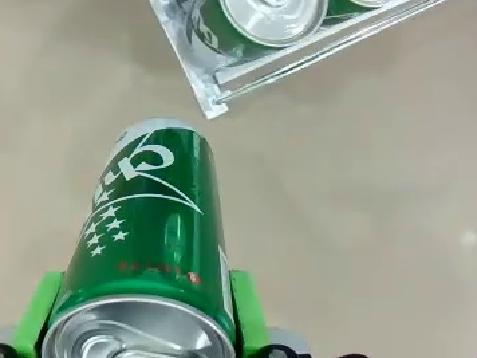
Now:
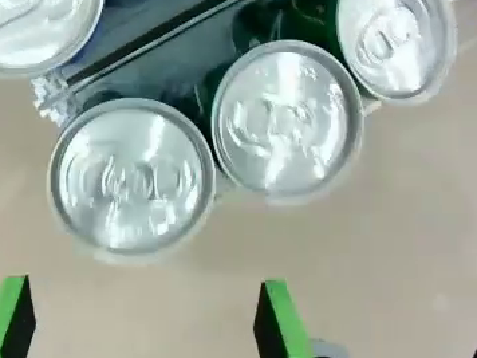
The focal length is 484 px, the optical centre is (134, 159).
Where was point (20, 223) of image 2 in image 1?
[119, 112]
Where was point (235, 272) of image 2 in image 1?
[296, 177]
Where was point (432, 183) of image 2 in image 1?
[455, 123]
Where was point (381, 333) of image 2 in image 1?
[417, 260]
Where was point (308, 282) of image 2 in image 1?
[357, 196]
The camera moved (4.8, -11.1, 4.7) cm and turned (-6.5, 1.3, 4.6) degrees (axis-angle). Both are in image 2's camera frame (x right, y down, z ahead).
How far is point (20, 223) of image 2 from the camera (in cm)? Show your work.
Match in image 1: (119, 112)
Lens distortion: small
With the camera's turn undone = (119, 112) rotated by (6.5, -1.3, -4.6) degrees = (102, 58)
Shift in y = 58 - 223 = -165 px
Pixels from centre = 58 - 159 = -101 px
Depth = (focal length * move down - pixels from centre * move ahead) / shift = (484 * (-11.1) - (-101) * 4.7) / (-165) = (-5372.4 - (-474.7)) / (-165) = -4897.7 / (-165) = 29.7 cm
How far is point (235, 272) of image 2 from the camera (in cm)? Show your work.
Match in image 1: (296, 177)
Lens distortion: too large to triangulate
Estimated depth: about 31.1 cm
